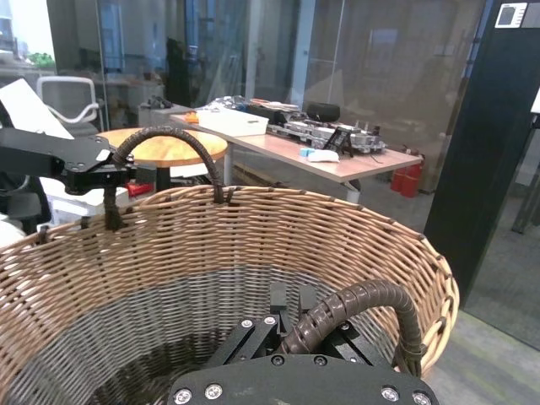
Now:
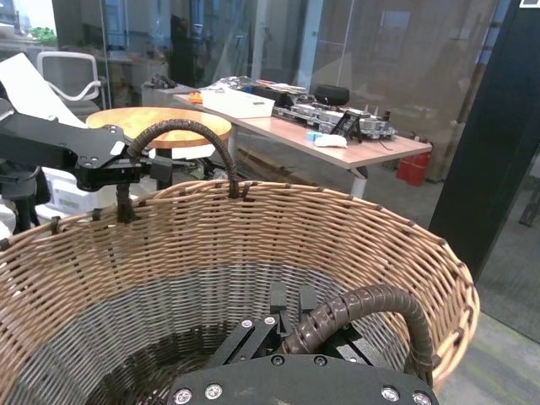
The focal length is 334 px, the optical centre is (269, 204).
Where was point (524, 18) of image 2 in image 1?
[501, 34]
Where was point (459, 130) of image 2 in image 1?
[447, 142]
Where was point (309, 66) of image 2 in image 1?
[301, 84]
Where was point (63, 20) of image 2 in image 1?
[61, 46]
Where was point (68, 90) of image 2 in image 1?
[67, 113]
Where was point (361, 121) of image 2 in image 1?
[352, 136]
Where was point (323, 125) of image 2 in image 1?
[316, 141]
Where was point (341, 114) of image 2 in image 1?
[332, 130]
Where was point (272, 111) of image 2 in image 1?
[266, 129]
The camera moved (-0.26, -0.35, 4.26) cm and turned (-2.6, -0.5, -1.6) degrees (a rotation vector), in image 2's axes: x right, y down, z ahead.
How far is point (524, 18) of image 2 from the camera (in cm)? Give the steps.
In image 1: (501, 34)
Lens distortion: small
With the camera's turn undone = (501, 34) rotated by (2.6, 0.5, 1.6) degrees = (516, 20)
Parallax in x = 516 − 524 = -8 px, too small to triangulate
Depth ≈ 129.2 cm
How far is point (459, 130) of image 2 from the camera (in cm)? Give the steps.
In image 1: (447, 142)
Lens distortion: small
With the camera's turn undone = (447, 142) rotated by (2.6, 0.5, 1.6) degrees = (454, 131)
Parallax in x = 454 − 459 = -5 px, too small to triangulate
Depth ≈ 157.9 cm
